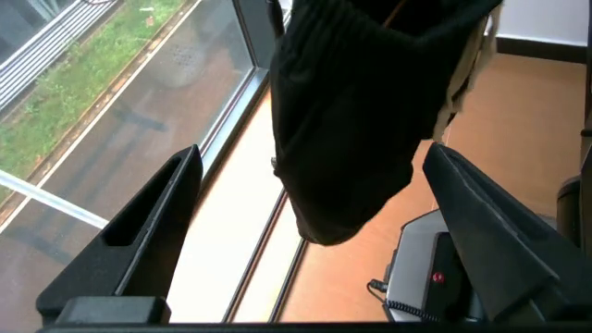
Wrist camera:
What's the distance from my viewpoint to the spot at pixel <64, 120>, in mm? Around 946 millimetres.
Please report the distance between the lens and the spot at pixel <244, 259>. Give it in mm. The camera is 1281 millimetres from the spot at pixel <244, 259>.
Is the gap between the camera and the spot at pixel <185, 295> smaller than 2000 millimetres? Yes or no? yes
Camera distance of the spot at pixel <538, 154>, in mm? About 1233 millimetres.
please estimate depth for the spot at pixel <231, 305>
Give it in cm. Estimated at 119.5 centimetres.
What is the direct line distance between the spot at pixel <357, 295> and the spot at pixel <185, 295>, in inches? Roughly 27.5 inches.
